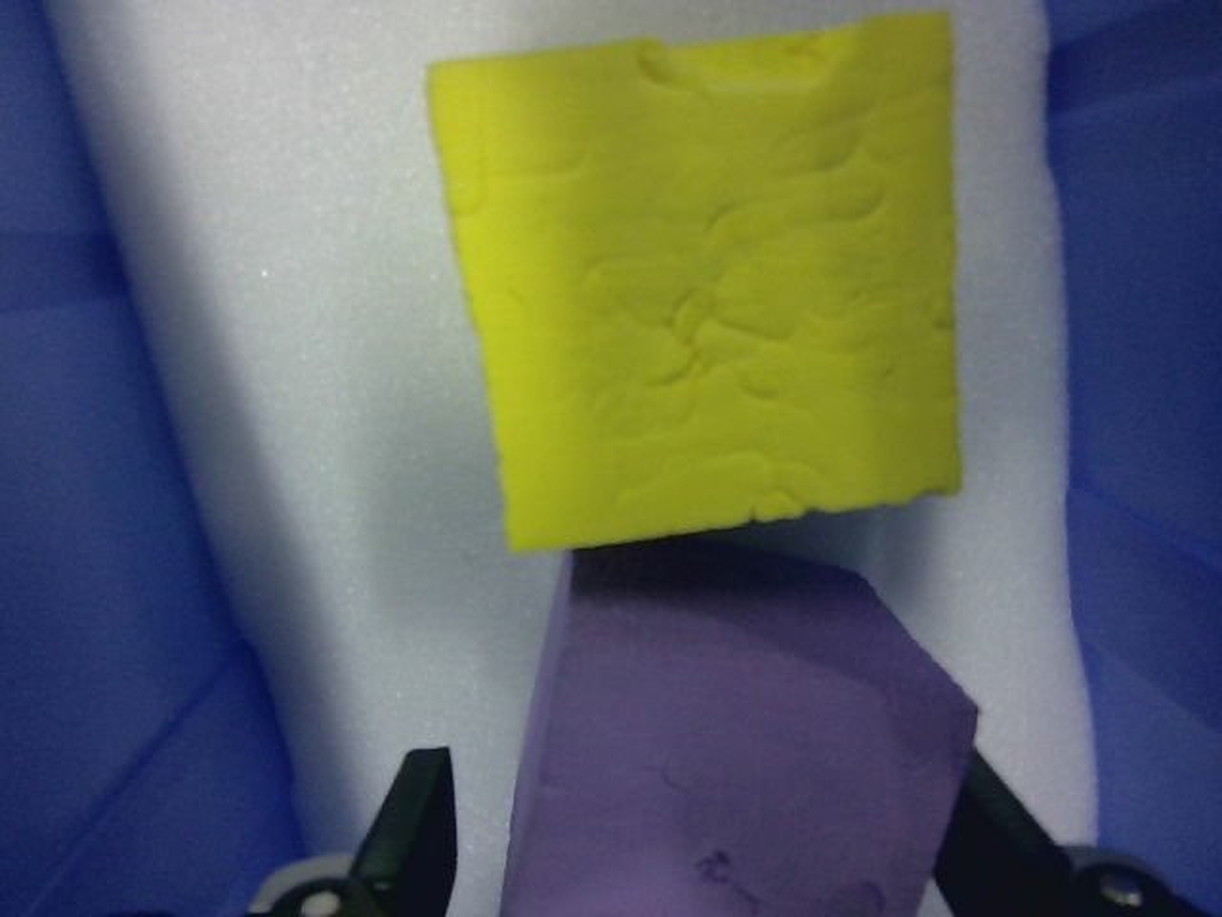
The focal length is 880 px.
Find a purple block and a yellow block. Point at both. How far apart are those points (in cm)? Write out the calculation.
Purple block: pixel (736, 744), depth ≈ 12.0 cm
Yellow block: pixel (707, 342), depth ≈ 10.8 cm
Gap across the image ≈ 5.3 cm
Depth gap = 12.0 - 10.8 = 1.2 cm
Straight-line distance = √(gap across the image² + depth gap²) = √(5.3² + 1.2²) = 5.4 cm
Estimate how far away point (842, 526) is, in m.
0.178
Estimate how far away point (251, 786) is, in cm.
17.0
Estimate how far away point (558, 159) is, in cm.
10.3
